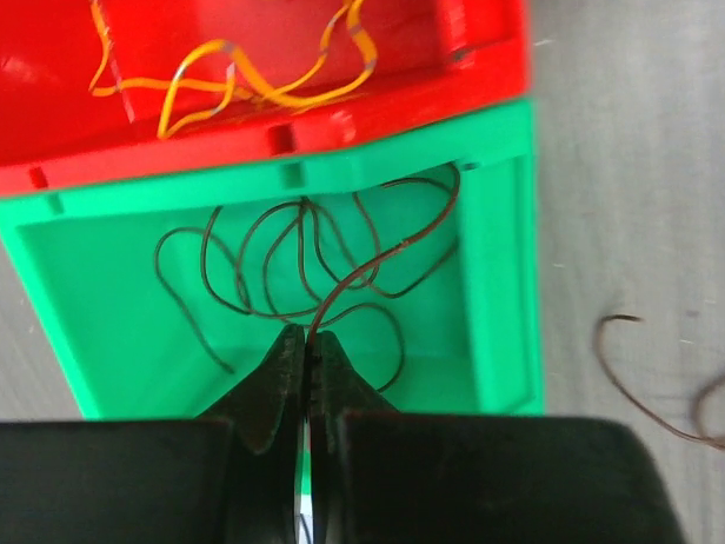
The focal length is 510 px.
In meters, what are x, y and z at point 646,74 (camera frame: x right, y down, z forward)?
(0.089, -0.062, 0.168)

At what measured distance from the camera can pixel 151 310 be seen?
232 mm

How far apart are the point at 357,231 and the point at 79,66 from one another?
131mm

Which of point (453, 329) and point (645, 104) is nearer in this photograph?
point (645, 104)

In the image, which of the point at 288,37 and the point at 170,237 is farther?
the point at 170,237

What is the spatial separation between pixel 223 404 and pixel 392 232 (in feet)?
0.442

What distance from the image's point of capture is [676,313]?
198mm

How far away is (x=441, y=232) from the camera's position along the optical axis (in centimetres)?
20.5

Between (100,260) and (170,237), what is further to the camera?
(170,237)

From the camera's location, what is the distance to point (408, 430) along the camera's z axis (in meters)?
0.035

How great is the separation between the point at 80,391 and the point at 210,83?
13.7 cm

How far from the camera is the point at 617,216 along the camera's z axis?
18.9 centimetres

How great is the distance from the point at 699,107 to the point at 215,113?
0.150m

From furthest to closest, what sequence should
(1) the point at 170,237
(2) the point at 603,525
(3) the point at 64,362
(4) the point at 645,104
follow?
(1) the point at 170,237
(3) the point at 64,362
(4) the point at 645,104
(2) the point at 603,525

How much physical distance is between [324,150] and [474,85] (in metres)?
0.045

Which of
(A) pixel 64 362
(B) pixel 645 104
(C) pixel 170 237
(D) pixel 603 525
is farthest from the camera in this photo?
(C) pixel 170 237

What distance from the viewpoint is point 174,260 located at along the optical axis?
0.803 feet

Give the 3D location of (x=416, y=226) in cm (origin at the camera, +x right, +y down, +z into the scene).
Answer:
(2.1, -1.8, 20.7)

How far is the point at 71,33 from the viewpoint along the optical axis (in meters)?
0.192

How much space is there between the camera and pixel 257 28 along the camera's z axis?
0.189 meters

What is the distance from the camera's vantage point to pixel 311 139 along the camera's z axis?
12.3 cm

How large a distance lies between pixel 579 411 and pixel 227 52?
0.680 feet

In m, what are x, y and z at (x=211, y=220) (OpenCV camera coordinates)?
(-0.071, -0.024, 0.231)
